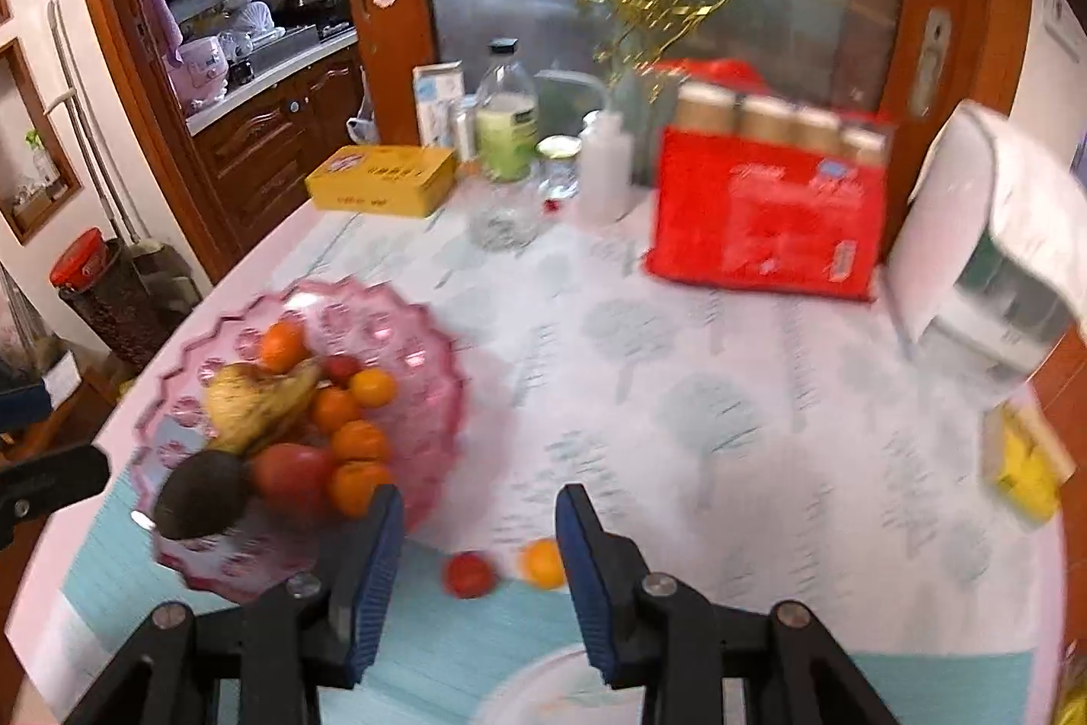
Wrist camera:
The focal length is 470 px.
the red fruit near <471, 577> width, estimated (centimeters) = 3.4
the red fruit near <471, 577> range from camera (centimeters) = 27.5
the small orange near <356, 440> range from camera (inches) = 12.6
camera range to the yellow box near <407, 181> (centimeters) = 52.6
